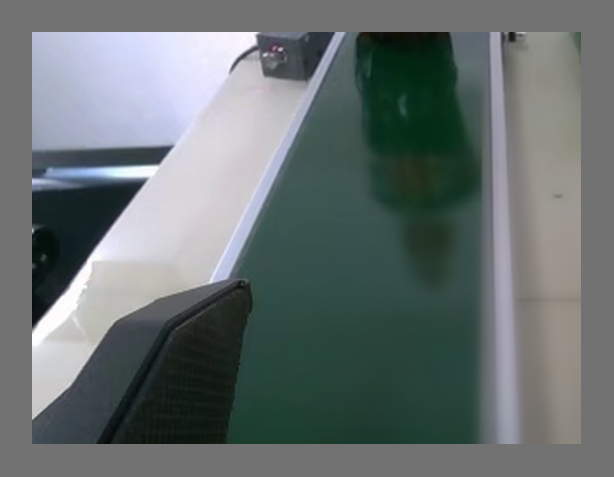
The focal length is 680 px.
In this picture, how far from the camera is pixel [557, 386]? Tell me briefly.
Somewhere near 9.8 inches.
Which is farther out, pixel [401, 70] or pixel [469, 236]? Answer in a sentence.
The more distant is pixel [401, 70].
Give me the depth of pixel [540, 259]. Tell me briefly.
12.1 inches or so.
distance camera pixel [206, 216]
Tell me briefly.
15.7 inches from the camera.
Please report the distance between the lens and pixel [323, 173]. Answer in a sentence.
It's about 10.8 inches away.
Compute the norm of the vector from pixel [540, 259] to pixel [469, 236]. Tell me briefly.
Approximately 3.9 inches.
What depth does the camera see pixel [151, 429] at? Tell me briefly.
Looks like 2.8 inches.
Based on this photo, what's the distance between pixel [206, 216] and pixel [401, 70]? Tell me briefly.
About 5.4 inches, straight-line.
